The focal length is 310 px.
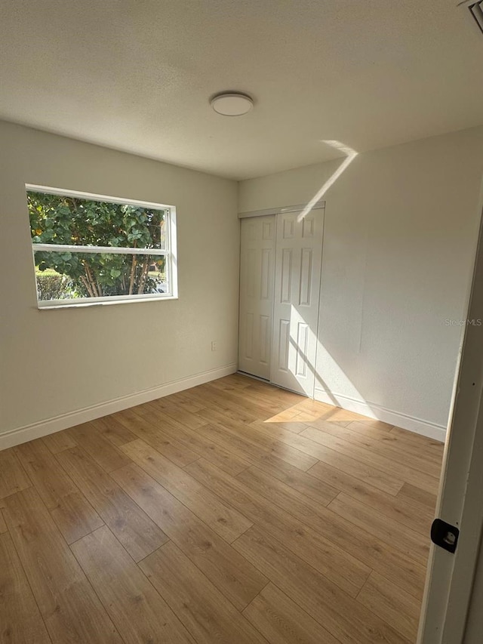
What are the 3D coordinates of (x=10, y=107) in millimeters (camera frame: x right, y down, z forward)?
(-1509, -1403, 2061)

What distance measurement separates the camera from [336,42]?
144 cm

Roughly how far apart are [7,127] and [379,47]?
249 cm

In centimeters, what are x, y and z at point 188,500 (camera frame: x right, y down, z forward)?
(-34, 113, 199)

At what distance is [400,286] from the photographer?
2.77m

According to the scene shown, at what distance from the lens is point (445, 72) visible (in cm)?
165

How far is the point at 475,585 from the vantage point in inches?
21.9

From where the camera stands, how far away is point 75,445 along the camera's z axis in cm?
259

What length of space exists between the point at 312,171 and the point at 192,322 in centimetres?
209

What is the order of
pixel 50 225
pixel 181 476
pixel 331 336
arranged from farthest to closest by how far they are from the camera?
pixel 331 336, pixel 50 225, pixel 181 476

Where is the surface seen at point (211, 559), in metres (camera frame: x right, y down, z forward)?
(-0.15, 1.20, 1.59)

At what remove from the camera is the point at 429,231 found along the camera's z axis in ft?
8.44

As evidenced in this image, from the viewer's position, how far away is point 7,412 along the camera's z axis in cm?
251

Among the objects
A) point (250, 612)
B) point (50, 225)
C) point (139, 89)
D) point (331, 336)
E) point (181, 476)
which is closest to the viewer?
point (250, 612)

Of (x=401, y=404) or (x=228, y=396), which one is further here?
(x=228, y=396)

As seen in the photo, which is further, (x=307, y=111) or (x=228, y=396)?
(x=228, y=396)

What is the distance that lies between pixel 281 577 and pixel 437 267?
7.96 ft

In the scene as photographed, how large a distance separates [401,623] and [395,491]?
2.84ft

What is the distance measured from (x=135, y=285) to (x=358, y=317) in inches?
90.0

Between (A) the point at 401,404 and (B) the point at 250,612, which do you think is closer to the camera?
(B) the point at 250,612

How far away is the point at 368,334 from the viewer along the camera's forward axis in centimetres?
301

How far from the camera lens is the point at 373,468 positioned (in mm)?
2338

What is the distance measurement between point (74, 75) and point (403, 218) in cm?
253
